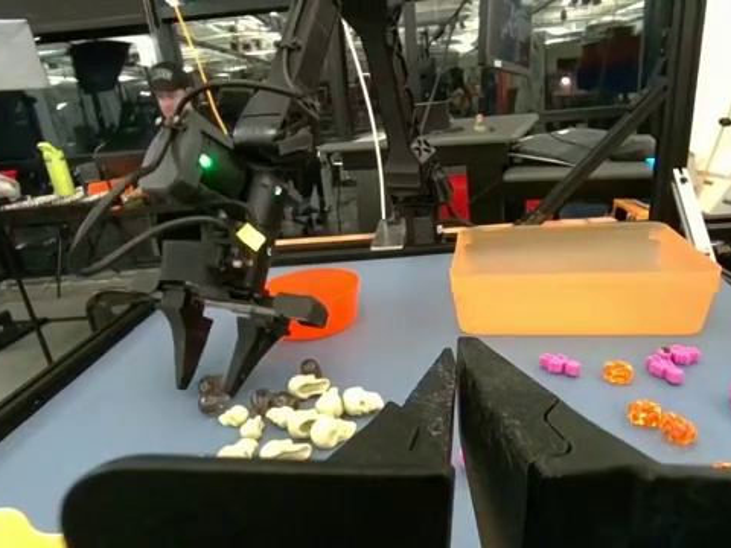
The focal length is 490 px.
Prompt: What is the direct line distance between the spot at pixel 437,328 and the spot at pixel 561,75 (feet)? Just the number.
Response: 11.2

Prompt: Estimate how far from the lens the spot at pixel 640,233 is. In feet, please. Just the number.
Response: 2.0

Prompt: I'm trying to tell which is farther from the camera, the spot at pixel 19,297 or the spot at pixel 666,206.
Response: spot at pixel 19,297

Prompt: What is the Euclidean distance between the spot at pixel 666,206 and the spot at pixel 32,35 (feet)? Just the number.
Response: 11.5

